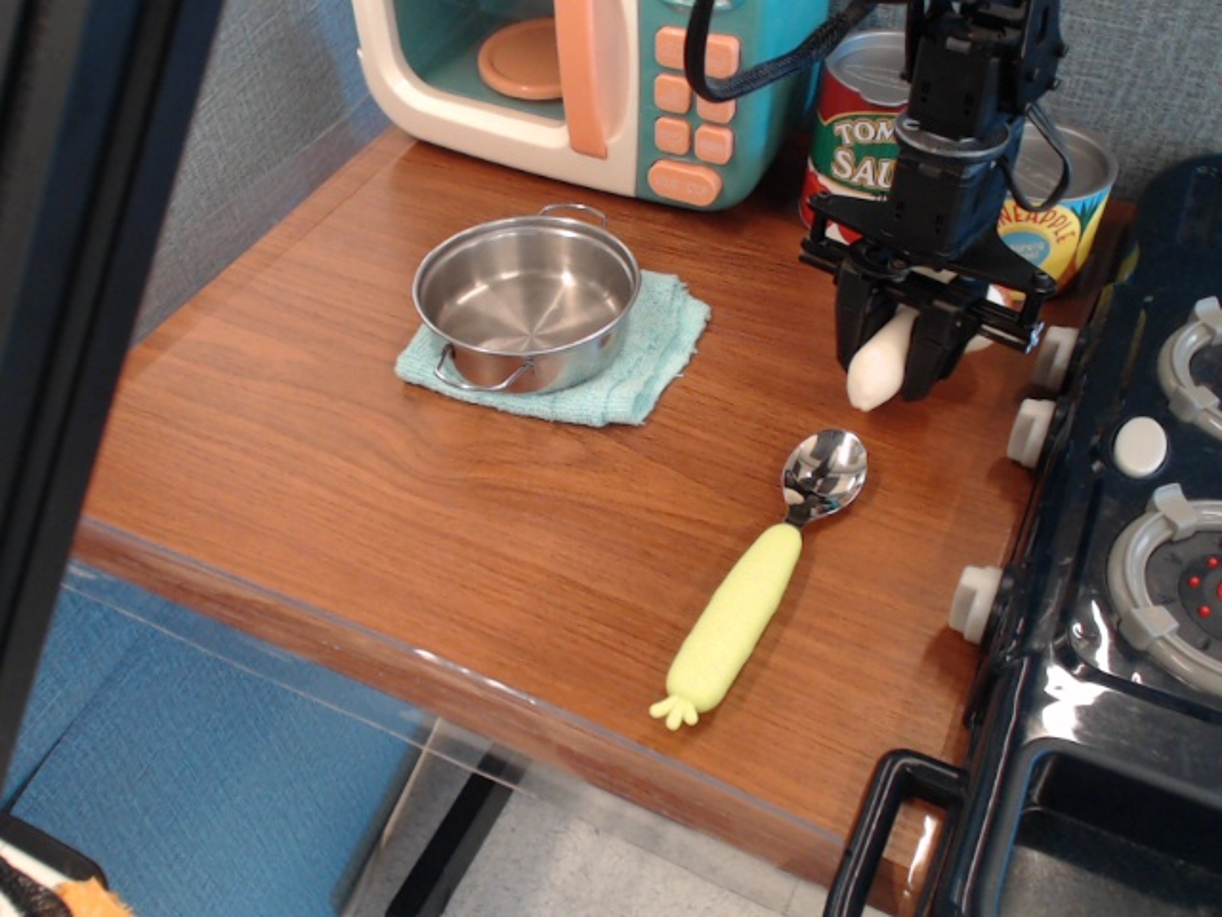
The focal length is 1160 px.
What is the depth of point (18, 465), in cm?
16.3
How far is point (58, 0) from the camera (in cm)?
14.2
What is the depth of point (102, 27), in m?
0.14
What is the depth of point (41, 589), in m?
0.17
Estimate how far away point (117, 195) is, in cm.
15.6
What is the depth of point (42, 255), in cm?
15.2
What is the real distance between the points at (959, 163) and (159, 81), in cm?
31.8
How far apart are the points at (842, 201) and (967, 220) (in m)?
0.05
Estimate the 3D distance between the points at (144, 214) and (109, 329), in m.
0.02
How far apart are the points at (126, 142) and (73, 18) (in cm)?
1.7
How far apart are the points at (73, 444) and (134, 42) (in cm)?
5.7
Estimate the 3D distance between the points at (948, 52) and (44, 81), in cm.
32.1
